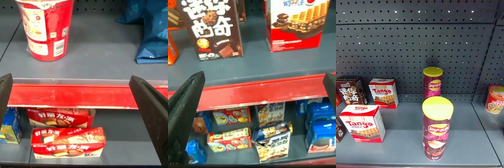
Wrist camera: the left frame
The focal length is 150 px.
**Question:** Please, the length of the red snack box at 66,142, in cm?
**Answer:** 23.1

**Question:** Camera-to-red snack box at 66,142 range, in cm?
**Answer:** 46.5

